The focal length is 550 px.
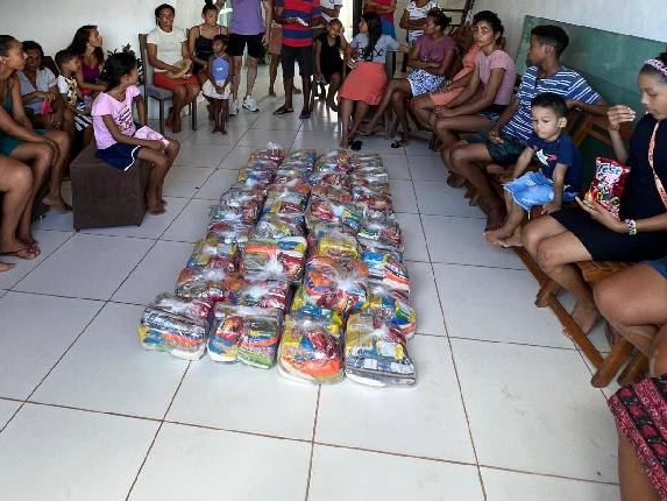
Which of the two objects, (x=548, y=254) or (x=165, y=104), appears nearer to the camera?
(x=548, y=254)

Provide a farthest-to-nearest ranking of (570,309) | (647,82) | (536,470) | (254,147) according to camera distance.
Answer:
(254,147)
(570,309)
(647,82)
(536,470)

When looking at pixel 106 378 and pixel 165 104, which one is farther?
pixel 165 104

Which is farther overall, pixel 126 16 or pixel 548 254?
pixel 126 16

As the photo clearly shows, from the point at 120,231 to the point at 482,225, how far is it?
2.09m

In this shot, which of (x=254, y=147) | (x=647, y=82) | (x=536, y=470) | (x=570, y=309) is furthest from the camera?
(x=254, y=147)

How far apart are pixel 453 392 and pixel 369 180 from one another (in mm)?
1842

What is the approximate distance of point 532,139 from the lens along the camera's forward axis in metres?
2.85

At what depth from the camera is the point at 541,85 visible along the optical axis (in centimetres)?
314

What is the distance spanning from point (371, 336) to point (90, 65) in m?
3.36

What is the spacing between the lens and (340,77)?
18.1ft

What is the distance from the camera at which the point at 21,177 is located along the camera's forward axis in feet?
8.35

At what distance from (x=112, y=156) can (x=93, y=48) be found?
1.67 meters

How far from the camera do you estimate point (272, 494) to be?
5.02 feet

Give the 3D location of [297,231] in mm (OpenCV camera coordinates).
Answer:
(-178, -94, 2664)

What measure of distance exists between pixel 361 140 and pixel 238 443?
11.8 ft

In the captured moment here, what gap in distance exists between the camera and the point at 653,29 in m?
2.64

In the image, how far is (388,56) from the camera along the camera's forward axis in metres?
5.22

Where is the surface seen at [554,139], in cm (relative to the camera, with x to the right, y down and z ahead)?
(106, -53, 268)

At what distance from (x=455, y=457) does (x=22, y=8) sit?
485cm

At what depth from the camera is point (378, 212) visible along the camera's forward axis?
2.98 m

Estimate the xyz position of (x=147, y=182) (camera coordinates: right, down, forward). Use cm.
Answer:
(-111, -41, 319)

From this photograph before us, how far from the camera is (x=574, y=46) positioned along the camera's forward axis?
3.49 meters
